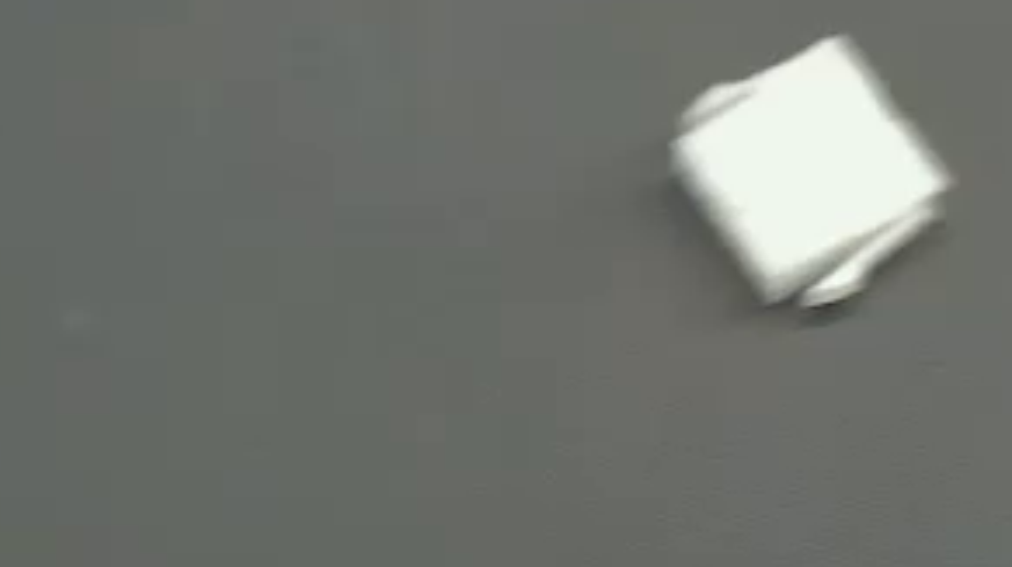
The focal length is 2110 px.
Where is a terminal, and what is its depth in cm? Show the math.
Location: (812, 168)
Endpoints: (741, 82), (879, 270)
Apparent span = sqrt((879 - 741)^2 + (270 - 82)^2) = 233 px
Actual span ≈ 2.9 cm
Depth = focal length * actual span / apparent span = 2110 * 2.9 / 233 = 26.3 cm
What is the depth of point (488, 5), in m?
0.281
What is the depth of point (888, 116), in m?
0.258
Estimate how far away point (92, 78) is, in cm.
28.4
